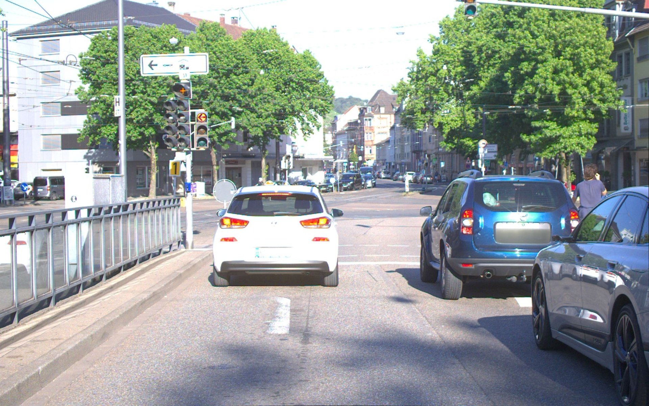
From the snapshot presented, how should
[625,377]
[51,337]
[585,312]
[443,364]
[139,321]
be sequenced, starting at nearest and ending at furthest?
[625,377]
[585,312]
[443,364]
[51,337]
[139,321]

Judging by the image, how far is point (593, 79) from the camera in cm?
7286

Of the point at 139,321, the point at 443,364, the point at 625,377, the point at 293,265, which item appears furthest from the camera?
the point at 293,265

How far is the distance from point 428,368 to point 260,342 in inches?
86.6

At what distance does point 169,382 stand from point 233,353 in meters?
1.54

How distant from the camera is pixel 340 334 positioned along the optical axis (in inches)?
453

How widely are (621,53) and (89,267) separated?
208 ft

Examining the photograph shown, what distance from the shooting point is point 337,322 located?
12.6m

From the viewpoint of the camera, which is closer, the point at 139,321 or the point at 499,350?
the point at 499,350

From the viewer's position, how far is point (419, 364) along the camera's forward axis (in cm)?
970

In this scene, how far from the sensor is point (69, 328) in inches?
428

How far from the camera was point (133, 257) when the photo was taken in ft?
52.9

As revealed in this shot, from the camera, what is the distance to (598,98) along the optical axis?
73.5 meters

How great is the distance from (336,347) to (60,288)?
3.04m

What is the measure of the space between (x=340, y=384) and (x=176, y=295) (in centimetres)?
734

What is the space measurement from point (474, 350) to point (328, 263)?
570cm

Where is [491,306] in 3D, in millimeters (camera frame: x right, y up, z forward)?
(2108, -1330, 14439)

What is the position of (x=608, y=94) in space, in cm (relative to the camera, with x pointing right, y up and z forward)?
(1829, 662, 7400)

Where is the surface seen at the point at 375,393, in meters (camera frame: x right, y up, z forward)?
(0.39, -1.40, 8.38)

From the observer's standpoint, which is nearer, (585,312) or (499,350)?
(585,312)

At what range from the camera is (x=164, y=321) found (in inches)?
496

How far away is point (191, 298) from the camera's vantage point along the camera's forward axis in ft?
49.7

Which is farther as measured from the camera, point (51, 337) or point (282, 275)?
point (282, 275)
